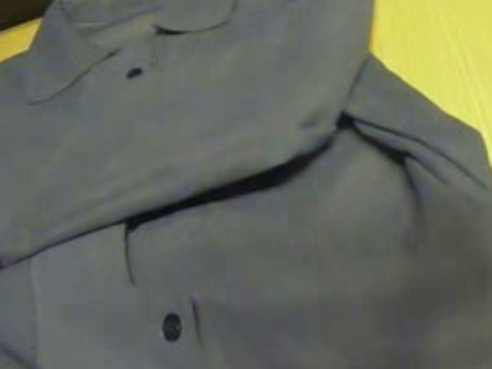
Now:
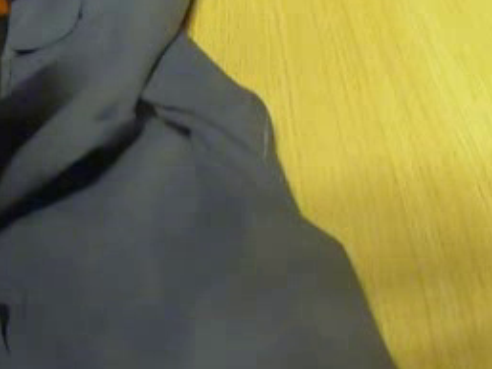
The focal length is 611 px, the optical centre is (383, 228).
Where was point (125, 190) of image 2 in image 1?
[321, 200]
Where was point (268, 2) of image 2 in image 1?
[451, 36]
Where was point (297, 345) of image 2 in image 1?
out of view
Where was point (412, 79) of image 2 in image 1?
out of view
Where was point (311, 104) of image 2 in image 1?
out of view
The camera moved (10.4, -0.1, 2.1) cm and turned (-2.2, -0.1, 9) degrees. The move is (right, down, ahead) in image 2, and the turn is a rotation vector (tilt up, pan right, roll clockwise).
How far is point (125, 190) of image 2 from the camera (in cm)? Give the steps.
Match in image 1: (321, 200)
Lens distortion: too large to triangulate
Depth ~ 31.0 cm
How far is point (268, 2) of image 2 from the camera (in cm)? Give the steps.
Match in image 1: (451, 36)
Lens distortion: too large to triangulate
Depth ~ 39.4 cm
